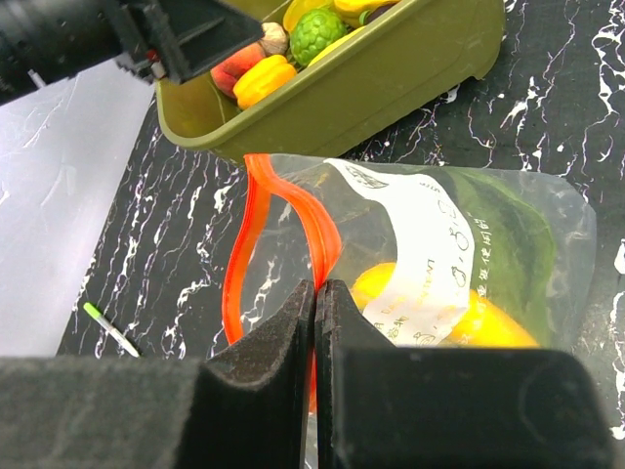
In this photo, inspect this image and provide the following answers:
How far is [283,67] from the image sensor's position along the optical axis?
0.525 m

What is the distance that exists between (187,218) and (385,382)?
651 millimetres

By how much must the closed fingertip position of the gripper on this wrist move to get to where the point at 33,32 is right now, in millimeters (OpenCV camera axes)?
(-170, -140, 116)

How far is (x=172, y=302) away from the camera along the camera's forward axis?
61.7 cm

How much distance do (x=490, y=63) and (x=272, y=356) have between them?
1.547 ft

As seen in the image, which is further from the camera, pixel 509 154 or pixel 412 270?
pixel 509 154

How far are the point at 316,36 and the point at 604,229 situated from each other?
37.0cm

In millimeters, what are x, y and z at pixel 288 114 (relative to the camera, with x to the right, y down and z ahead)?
(-22, -115, 410)

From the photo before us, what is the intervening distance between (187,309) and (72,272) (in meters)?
0.287

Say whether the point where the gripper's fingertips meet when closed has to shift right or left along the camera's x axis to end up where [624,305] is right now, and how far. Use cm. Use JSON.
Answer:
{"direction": "right", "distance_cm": 26.0}

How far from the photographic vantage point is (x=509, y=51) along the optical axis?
460 mm

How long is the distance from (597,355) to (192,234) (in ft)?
1.715

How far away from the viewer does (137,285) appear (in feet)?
2.193

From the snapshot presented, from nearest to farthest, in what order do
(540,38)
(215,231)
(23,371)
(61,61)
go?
(23,371)
(61,61)
(540,38)
(215,231)

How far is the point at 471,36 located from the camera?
400 millimetres

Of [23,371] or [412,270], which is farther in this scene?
[412,270]

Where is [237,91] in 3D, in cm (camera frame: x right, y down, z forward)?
(-9.3, -18.0, 54.0)

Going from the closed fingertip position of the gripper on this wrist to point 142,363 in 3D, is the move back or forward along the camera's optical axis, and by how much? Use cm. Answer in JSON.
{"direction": "back", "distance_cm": 11.4}

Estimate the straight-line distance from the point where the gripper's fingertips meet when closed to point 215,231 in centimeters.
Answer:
48.7

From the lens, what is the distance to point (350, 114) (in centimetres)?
44.3

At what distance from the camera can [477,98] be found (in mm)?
464

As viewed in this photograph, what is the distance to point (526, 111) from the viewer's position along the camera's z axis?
0.430m

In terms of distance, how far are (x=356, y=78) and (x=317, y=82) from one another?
39 mm

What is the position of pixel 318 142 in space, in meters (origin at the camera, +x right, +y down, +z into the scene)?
(0.008, -0.102, 0.470)

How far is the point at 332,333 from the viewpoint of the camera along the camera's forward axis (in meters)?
0.095

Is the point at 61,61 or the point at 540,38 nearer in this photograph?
the point at 61,61

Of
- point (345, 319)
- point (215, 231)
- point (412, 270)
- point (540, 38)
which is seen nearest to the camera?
point (345, 319)
